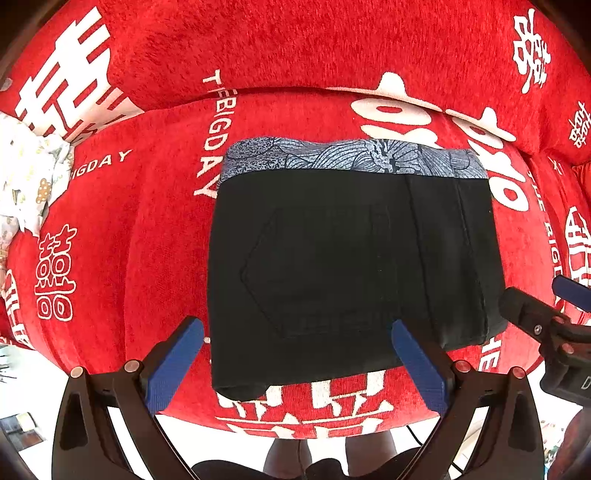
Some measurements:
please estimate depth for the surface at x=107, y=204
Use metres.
0.238 metres.
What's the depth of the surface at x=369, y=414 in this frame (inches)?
6.6 inches.
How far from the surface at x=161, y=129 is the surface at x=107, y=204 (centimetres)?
13.9 centimetres.
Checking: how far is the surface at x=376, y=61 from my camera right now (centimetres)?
20.1 centimetres.
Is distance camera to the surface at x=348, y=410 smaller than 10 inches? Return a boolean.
True
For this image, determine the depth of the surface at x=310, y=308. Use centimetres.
12.7 centimetres.
